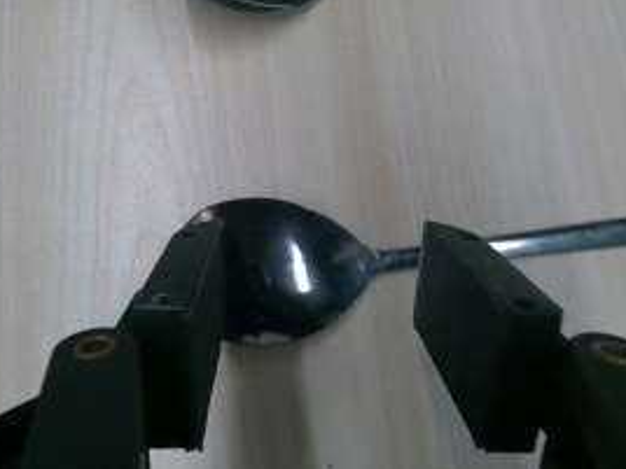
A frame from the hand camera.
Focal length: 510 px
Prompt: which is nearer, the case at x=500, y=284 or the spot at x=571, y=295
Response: Not found.

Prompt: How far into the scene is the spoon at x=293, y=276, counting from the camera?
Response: 11.3cm.

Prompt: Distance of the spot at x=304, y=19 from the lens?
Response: 14.6cm.

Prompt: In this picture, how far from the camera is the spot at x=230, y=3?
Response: 13.6cm.

